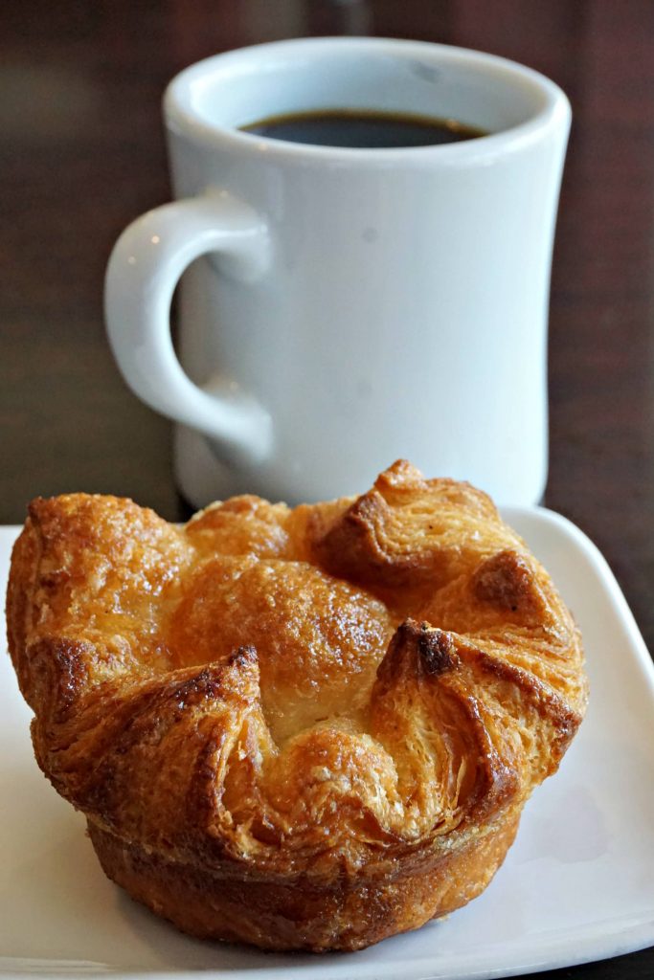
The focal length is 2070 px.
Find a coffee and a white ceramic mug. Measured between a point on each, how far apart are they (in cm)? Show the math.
Coffee: at (363, 128), depth ≈ 45.0 cm
White ceramic mug: at (349, 274), depth ≈ 41.4 cm
Gap in the image plane ≈ 3.6 cm
Depth gap = 45.0 - 41.4 = 3.6 cm
Total distance = √(gap in the image plane² + depth gap²) = √(3.6² + 3.6²) = 5.1 cm
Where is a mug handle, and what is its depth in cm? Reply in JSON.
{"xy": [150, 314], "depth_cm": 41.1}
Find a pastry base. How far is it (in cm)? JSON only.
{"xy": [303, 896], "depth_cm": 32.2}
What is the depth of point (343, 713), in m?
0.336
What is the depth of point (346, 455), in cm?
43.2
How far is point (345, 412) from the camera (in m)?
0.427
